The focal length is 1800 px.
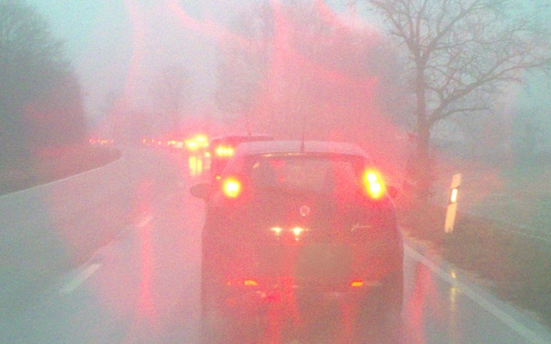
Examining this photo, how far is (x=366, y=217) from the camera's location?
45.5ft

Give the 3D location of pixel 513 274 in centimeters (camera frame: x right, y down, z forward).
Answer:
(259, 111, 1962)

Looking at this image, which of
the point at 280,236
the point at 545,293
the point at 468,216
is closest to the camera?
the point at 280,236

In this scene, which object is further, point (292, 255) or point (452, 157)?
point (452, 157)

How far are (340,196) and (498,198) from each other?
1324 centimetres

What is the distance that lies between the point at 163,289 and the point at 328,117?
183 cm

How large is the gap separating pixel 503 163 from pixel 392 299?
13.3 m

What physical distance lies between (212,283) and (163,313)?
17.5 inches

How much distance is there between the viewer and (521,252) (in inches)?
864

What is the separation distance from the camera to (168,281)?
1365cm

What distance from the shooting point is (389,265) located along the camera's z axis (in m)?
13.8

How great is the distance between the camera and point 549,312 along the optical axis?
15.6m

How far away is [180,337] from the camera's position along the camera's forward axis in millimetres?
13741

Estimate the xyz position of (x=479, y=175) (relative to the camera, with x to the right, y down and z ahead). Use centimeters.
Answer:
(302, 5, 2675)

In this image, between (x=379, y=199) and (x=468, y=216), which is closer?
(x=379, y=199)

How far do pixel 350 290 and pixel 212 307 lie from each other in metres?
1.06

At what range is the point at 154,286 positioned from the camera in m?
13.8

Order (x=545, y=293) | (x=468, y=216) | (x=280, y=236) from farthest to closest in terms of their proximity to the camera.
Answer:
(x=468, y=216), (x=545, y=293), (x=280, y=236)

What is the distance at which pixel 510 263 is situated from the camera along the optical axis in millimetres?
21734

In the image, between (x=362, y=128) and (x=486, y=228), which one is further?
(x=486, y=228)

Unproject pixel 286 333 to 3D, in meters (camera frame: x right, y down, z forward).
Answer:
(0.09, 1.22, 13.70)

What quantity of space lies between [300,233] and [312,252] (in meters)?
0.18

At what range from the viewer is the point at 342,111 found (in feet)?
45.2
